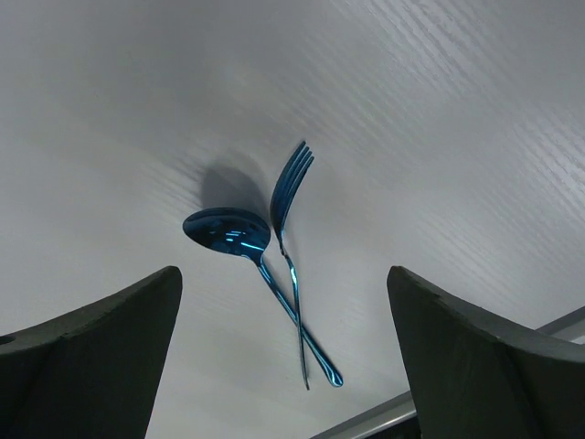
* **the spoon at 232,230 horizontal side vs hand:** left
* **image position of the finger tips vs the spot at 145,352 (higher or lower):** higher
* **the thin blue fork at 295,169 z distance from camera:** 17.4 centimeters
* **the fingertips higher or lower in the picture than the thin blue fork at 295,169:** lower
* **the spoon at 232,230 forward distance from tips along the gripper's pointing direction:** 2.9 centimeters
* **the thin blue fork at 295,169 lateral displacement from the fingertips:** right: 0.5 centimeters
